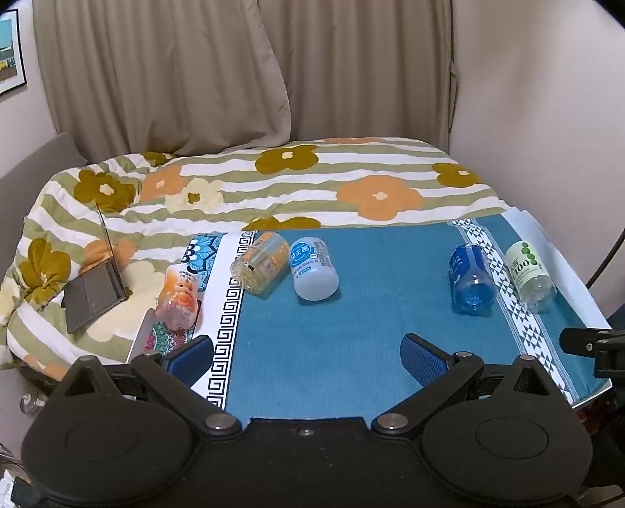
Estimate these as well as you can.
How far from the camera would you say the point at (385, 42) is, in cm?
108.2cm

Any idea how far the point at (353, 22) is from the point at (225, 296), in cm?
140.0cm

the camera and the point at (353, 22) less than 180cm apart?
yes

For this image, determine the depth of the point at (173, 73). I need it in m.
1.114m

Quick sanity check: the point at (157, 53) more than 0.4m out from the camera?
yes

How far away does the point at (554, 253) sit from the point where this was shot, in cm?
36.5cm

